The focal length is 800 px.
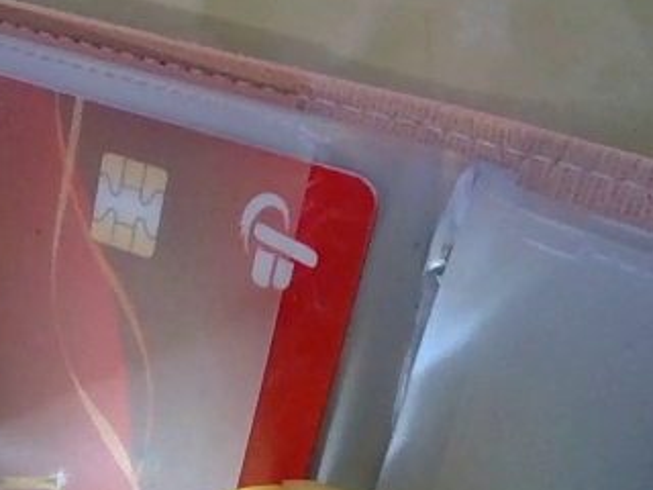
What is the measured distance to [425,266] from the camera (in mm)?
83

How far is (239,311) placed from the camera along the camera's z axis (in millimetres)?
88

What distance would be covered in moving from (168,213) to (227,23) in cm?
2.4

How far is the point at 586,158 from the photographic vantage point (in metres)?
0.082

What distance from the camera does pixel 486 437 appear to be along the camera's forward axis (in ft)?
0.285

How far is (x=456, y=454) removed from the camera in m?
0.088

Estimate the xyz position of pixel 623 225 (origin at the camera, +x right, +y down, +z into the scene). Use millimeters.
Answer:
(29, -2, 80)

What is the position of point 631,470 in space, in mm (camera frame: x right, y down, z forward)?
(30, 23, 83)

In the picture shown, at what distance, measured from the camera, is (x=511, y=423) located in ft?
0.282

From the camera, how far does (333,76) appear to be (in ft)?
0.295

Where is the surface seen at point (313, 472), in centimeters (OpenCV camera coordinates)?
(-0.2, 2.5, 9.0)

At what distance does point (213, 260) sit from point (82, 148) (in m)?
0.020

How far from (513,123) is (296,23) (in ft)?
0.088

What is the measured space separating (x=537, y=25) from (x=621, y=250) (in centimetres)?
2.4

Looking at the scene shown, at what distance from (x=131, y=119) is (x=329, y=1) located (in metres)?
0.026

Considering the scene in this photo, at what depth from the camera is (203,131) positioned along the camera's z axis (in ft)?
0.279

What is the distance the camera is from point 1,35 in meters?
0.092

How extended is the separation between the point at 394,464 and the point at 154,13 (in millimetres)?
60
